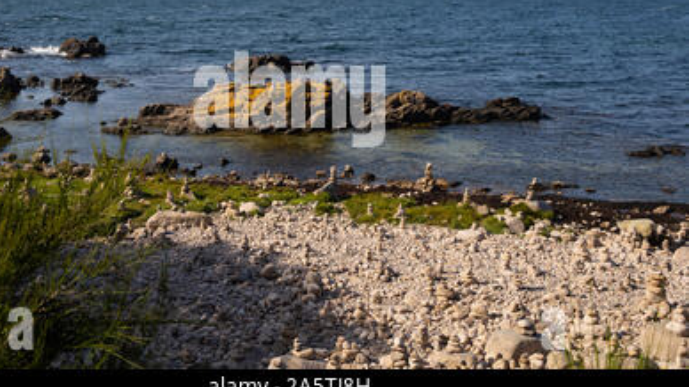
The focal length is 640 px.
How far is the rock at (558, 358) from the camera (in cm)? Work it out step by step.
Edge pixels: (545, 361), (569, 361)
Actual size ~ 31.4 cm
Size in pixels = 569 - 545 = 24 px
Distance from the camera = focal length * actual size / size in pixels = 640 * 31.4 / 24 = 837.3 cm
